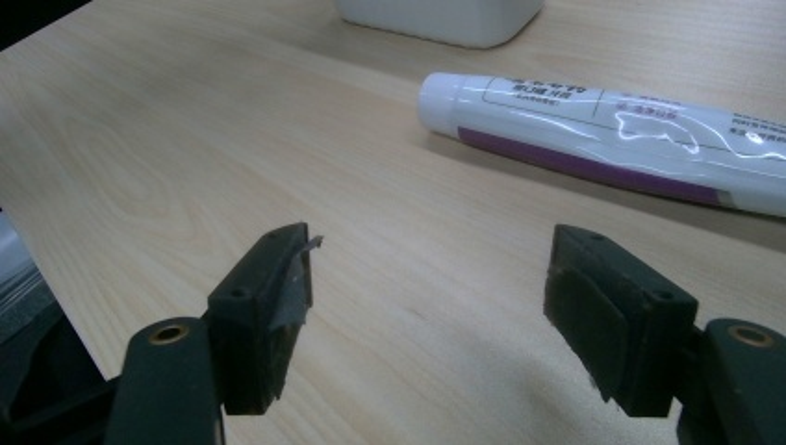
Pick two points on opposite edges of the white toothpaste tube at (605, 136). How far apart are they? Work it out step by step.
Real span ≈ 3.4 cm
Endpoints: (597, 181), (613, 93)
Span in pixels = √((613 - 597)² + (181 - 93)²) = 89 px
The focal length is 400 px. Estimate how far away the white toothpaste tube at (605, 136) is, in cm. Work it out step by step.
Distance = focal length · real span / span in pixels = 400 · 3.4 / 89 = 15.3 cm
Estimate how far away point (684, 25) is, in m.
0.215
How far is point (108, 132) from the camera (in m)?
0.279
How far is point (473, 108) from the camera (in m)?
0.175
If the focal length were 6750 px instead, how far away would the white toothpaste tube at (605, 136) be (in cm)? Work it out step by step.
Distance = focal length · real span / span in pixels = 6750 · 3.4 / 89 = 257.9 cm
